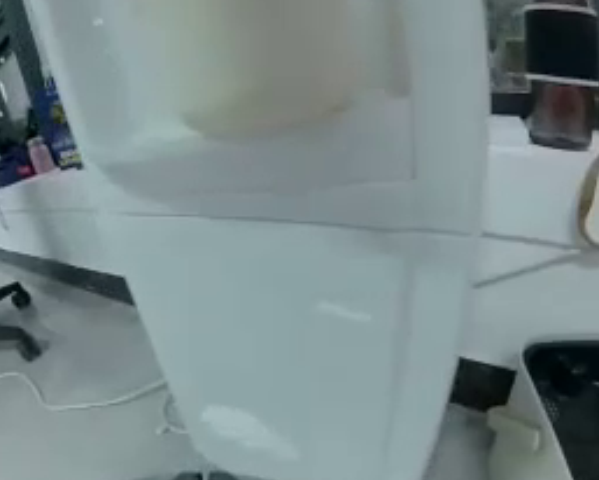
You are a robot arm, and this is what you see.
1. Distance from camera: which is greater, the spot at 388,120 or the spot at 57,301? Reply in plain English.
Of the spot at 388,120 and the spot at 57,301, the more remote from the camera is the spot at 57,301.
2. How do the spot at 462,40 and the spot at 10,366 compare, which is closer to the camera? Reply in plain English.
Depth-wise, of the spot at 462,40 and the spot at 10,366, the nearer is the spot at 462,40.
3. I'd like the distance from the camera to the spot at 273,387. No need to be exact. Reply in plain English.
The depth of the spot at 273,387 is 28 cm.
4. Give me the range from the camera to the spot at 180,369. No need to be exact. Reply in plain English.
The depth at the spot at 180,369 is 35 cm.
